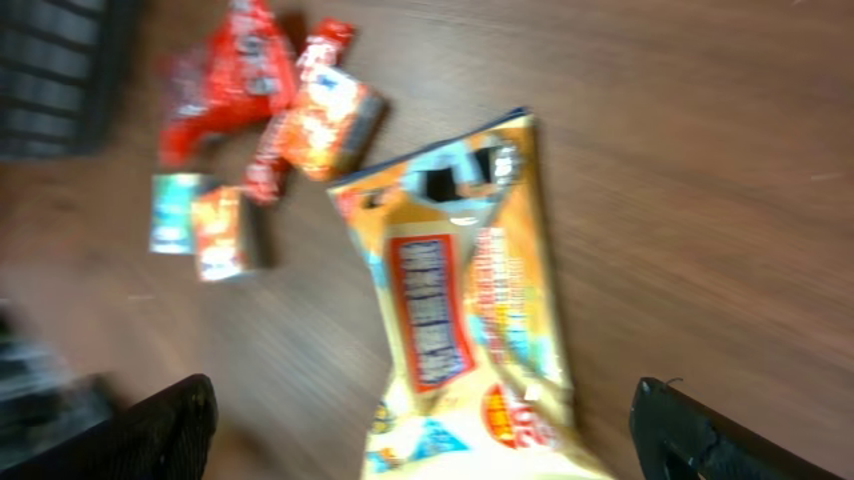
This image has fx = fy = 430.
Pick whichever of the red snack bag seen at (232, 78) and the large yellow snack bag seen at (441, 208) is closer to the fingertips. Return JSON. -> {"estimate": "large yellow snack bag"}
